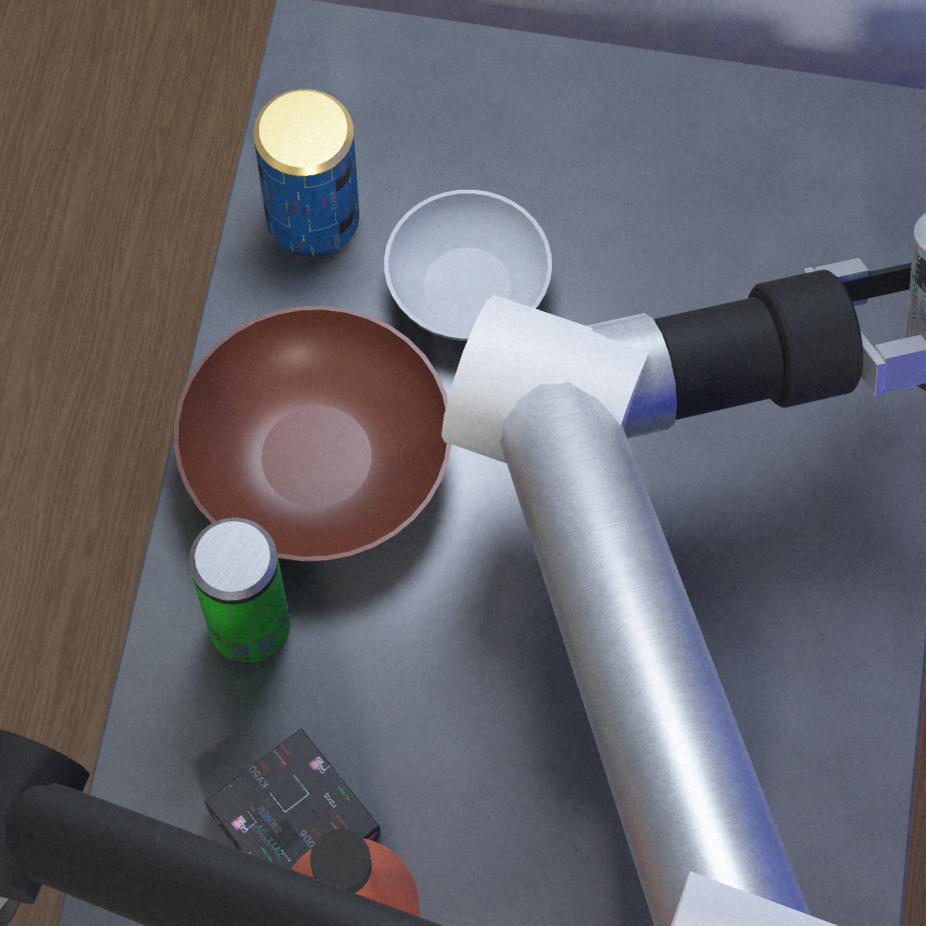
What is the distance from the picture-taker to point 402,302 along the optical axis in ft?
5.01

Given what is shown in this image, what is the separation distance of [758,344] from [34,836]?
0.60 metres

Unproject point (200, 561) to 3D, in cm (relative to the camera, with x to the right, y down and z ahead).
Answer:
(-15.7, 5.9, 134.1)

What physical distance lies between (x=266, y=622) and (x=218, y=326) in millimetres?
255

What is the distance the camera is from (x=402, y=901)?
1.19 m

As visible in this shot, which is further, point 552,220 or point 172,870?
point 552,220

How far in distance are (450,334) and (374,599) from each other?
0.611 ft

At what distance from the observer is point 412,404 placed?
59.33 inches

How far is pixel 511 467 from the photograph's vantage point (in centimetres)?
130.6

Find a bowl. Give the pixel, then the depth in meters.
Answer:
(313, 431), 1.516 meters

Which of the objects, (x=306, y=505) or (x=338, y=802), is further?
(x=306, y=505)

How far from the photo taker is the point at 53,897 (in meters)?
2.24

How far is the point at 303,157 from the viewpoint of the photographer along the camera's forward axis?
146.2cm

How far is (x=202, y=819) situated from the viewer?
1.42 m

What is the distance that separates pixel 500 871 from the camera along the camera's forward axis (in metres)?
1.41

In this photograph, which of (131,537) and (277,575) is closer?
(277,575)

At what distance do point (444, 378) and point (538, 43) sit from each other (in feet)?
0.92

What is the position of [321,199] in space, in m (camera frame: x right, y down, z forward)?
(-0.094, -0.176, 1.495)
